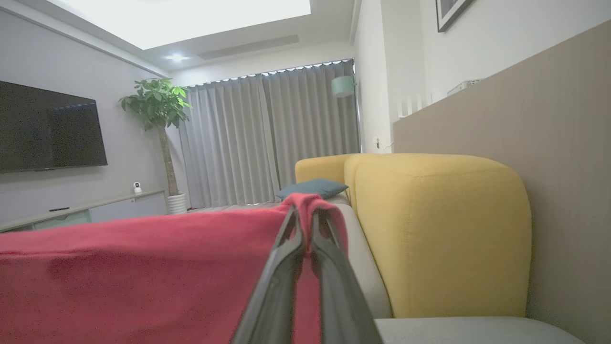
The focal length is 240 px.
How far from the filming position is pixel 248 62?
12.226ft

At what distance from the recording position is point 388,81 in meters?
1.745

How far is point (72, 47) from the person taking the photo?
234.3 centimetres

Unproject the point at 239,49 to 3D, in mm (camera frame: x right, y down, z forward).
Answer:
(-996, -2116, 3498)

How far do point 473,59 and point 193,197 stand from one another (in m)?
4.229

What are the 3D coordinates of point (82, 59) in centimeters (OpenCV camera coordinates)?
(-244.2, -143.1, 244.6)

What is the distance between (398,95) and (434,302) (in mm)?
1589

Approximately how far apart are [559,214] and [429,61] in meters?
1.519

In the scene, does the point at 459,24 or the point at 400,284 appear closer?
the point at 400,284

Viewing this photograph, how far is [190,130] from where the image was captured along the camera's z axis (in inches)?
158.53

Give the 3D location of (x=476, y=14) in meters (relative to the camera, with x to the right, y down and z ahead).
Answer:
(0.797, -0.825, 1.051)

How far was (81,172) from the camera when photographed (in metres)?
2.368

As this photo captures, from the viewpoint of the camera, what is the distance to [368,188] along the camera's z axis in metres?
1.015

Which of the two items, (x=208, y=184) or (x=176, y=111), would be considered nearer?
(x=176, y=111)

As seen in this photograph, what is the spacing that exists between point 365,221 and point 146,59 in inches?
161.61

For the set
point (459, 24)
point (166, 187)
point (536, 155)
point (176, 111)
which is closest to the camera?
point (536, 155)

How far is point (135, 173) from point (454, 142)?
353.8cm

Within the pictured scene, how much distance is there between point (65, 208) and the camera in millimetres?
2139

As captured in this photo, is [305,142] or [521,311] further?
[305,142]

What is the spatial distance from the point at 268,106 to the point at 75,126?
7.973 ft

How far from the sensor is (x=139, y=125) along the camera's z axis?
3173 millimetres

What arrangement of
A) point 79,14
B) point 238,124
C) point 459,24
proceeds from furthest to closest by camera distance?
point 238,124 → point 79,14 → point 459,24

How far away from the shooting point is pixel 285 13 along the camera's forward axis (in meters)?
2.687
